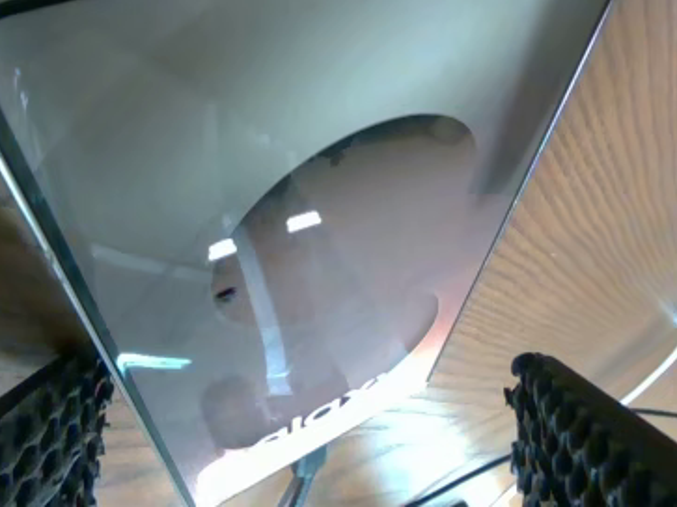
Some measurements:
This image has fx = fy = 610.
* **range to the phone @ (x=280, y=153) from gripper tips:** 1.7 in
